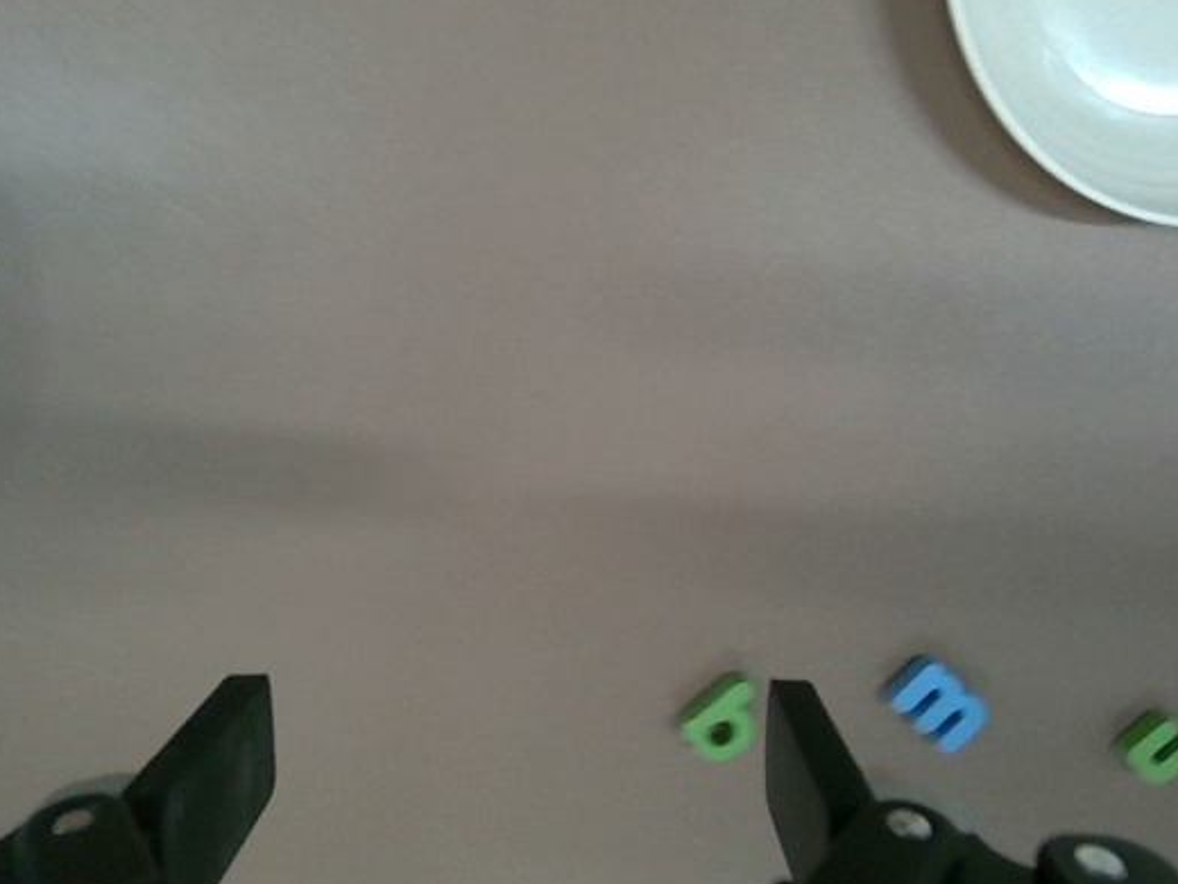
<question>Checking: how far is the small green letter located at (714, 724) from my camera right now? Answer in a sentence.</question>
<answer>I'd estimate 34 centimetres.</answer>
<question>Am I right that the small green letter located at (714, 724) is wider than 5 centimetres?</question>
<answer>no</answer>
